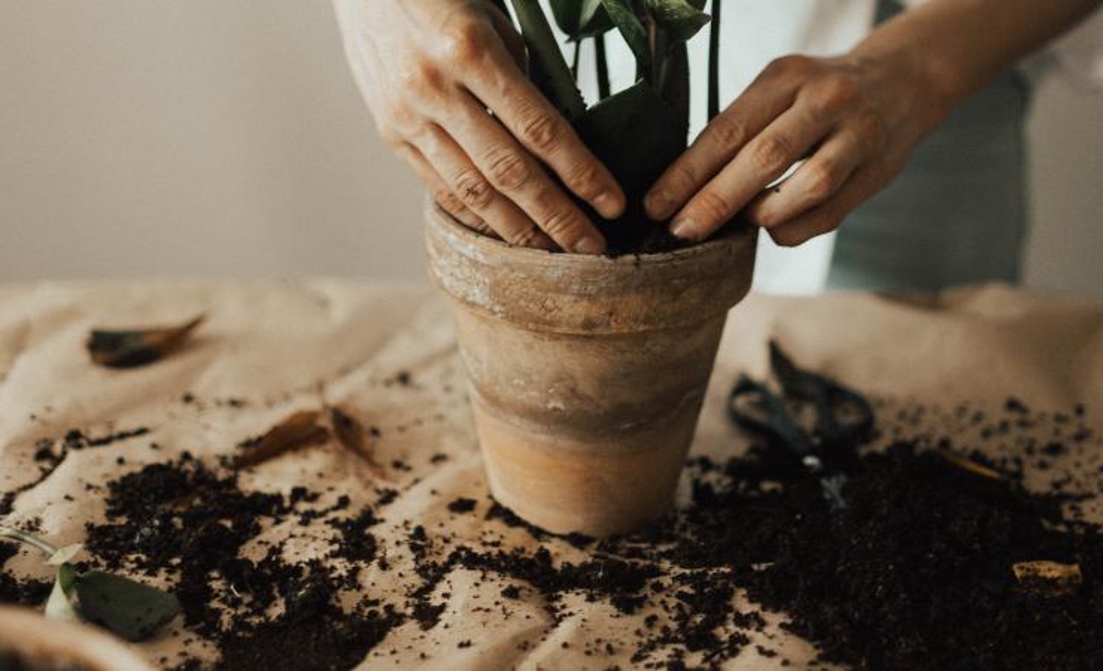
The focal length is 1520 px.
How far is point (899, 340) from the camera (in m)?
1.034
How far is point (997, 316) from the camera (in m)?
1.045
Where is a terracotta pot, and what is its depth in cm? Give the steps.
Pixel: (585, 369)
Edges: (567, 255), (614, 533)
Apparent size = √((614 - 567)² + (533 - 255)²) = 282 px
Physical size ≈ 14.5 cm
Distance from the camera = focal length · physical size / apparent size = 1520 · 14.5 / 282 = 78.2 cm
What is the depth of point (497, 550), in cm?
81.4
